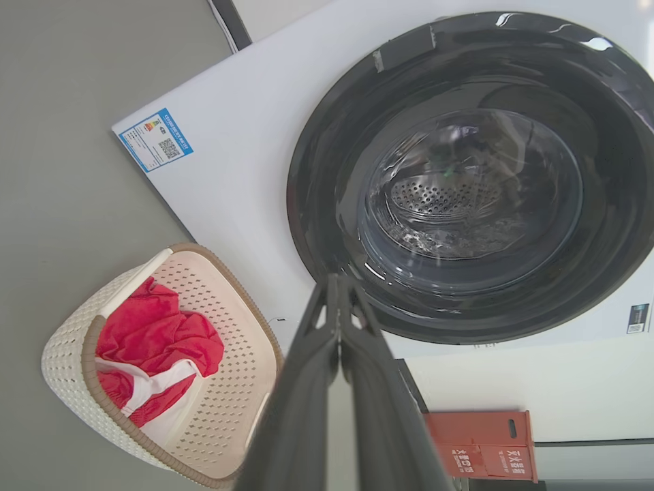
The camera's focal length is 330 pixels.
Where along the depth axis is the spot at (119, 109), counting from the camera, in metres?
About 0.622 m

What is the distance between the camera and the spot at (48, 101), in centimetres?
About 51.5 cm

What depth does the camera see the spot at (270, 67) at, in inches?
About 17.6 in

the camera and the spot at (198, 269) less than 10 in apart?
No

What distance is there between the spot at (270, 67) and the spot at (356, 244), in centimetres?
About 29.0 cm

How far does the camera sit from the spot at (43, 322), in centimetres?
About 43.1 cm

